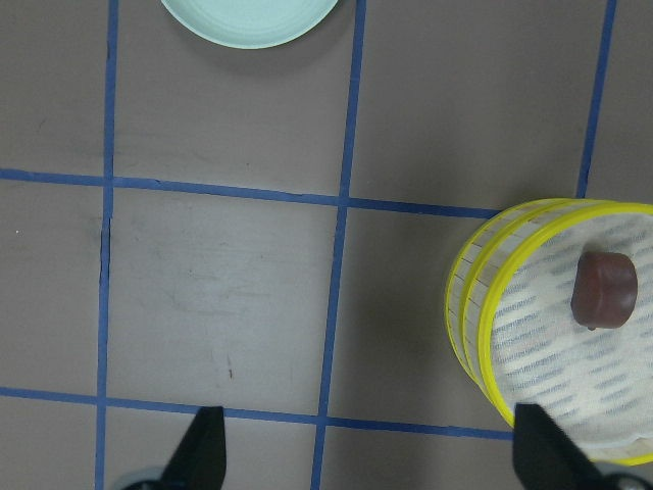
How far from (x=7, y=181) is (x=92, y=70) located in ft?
0.472

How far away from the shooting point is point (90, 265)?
1.616 ft

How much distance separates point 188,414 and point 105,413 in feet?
0.296

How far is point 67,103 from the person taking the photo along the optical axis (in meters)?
0.472

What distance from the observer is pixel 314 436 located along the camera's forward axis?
516mm

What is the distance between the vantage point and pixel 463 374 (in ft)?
1.660

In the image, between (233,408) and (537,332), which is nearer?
(537,332)

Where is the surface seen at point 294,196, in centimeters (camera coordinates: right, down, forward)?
(-3.7, -4.9, 48.3)

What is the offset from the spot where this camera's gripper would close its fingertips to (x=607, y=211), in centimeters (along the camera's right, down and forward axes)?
(20.0, -8.3, 20.0)

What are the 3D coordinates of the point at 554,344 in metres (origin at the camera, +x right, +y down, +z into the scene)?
(0.196, 0.088, 0.413)

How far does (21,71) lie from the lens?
18.42 inches

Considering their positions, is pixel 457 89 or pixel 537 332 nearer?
pixel 537 332

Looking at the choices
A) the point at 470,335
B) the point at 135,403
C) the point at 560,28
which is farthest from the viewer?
the point at 135,403

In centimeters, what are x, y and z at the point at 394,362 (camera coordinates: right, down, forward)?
(6.8, 12.7, 50.5)

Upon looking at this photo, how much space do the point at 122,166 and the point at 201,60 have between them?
0.437 feet

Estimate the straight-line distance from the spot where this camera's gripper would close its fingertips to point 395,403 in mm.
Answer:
373

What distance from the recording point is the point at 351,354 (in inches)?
19.85

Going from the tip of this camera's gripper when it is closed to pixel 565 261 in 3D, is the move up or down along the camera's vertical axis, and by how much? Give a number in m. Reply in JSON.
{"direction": "up", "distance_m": 0.043}

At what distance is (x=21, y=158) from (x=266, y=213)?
10.04 inches

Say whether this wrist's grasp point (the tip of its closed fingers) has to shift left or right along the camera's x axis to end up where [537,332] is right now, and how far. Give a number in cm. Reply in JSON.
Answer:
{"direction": "right", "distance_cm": 16.8}

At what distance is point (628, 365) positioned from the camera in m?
0.415

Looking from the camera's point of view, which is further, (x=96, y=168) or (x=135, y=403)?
(x=135, y=403)

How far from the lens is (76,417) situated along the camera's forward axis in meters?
0.514

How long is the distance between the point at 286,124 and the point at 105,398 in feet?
1.156

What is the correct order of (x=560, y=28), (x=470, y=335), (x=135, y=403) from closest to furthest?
1. (x=470, y=335)
2. (x=560, y=28)
3. (x=135, y=403)

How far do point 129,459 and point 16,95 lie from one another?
40.1 cm

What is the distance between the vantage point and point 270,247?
49.0 cm
